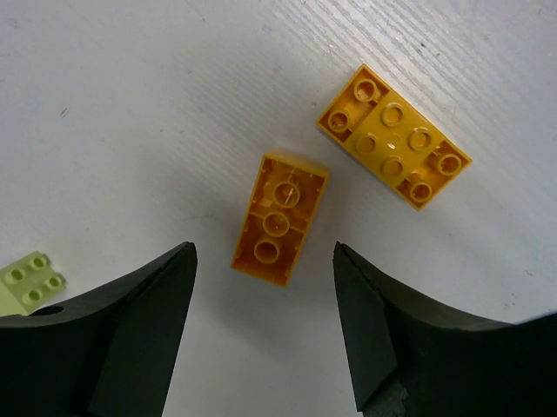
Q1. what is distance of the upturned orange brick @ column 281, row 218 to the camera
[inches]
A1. 6.6 in.

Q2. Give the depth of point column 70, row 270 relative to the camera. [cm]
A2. 22.5 cm.

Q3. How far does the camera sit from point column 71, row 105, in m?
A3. 0.186 m.

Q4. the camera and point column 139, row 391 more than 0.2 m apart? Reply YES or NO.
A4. NO.

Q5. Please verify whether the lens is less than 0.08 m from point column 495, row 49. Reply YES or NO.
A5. NO.

